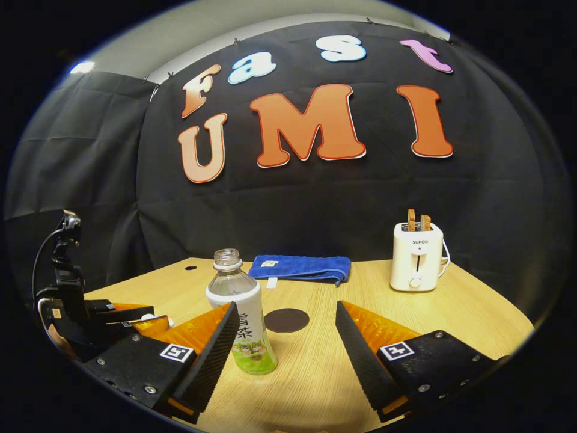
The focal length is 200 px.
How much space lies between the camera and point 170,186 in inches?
29.28

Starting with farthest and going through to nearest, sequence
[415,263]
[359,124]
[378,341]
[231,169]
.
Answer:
[231,169] → [359,124] → [415,263] → [378,341]

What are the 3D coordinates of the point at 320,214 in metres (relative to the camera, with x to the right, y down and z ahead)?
(0.096, -0.007, 0.577)

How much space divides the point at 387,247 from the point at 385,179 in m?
0.24

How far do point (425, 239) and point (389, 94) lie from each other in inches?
19.61

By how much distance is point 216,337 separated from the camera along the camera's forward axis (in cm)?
8.5

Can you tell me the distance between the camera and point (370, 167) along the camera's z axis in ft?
1.62

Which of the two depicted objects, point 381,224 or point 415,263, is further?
point 381,224

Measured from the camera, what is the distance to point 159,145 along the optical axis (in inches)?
29.56

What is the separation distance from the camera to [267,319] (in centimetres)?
35.1

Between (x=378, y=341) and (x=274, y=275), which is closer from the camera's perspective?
(x=378, y=341)

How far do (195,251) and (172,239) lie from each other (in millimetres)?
147

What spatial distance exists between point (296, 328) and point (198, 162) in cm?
71.8

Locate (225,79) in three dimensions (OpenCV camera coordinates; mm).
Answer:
(-274, -697, 616)

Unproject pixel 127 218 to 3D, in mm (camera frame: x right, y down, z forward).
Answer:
(-816, 5, 721)

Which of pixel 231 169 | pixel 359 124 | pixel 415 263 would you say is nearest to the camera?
pixel 415 263

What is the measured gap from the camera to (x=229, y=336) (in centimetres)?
10.4

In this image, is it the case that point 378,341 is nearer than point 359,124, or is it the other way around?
point 378,341

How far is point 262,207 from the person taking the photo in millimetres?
631

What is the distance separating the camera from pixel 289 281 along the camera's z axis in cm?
53.1

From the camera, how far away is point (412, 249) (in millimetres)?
342

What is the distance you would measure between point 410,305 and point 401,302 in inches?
0.92

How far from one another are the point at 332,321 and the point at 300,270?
9.58 inches
